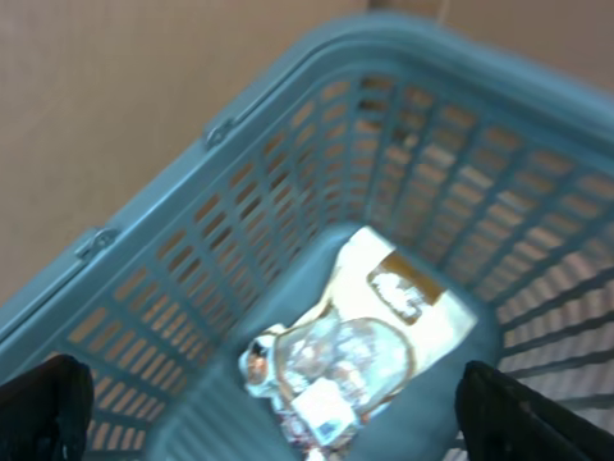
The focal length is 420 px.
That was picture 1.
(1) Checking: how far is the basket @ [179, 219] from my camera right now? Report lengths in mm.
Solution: 272
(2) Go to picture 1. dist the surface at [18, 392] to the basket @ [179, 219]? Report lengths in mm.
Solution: 210
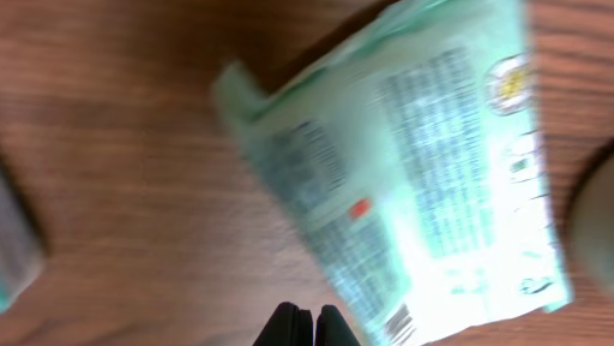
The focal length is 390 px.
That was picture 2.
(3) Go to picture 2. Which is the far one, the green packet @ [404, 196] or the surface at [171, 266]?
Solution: surface at [171, 266]
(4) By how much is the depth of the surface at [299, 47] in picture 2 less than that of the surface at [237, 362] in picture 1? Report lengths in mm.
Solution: 329
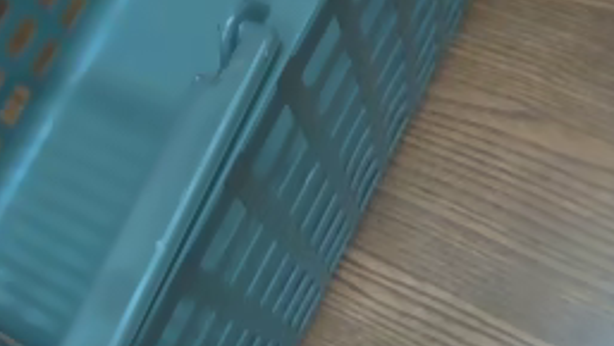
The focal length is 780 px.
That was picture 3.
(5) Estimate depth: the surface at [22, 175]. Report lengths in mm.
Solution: 512
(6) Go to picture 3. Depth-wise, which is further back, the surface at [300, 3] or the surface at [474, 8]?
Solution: surface at [474, 8]
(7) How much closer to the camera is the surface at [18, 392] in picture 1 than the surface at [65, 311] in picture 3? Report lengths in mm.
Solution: 407
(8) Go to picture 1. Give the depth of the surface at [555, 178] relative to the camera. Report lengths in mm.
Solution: 310
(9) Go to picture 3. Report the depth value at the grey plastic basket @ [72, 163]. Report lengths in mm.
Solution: 510
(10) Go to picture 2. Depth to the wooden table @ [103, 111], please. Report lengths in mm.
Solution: 117
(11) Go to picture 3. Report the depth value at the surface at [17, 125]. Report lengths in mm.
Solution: 509
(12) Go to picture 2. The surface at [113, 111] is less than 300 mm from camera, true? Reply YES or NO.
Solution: YES
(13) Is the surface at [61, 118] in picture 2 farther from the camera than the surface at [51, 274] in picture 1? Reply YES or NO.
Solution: NO
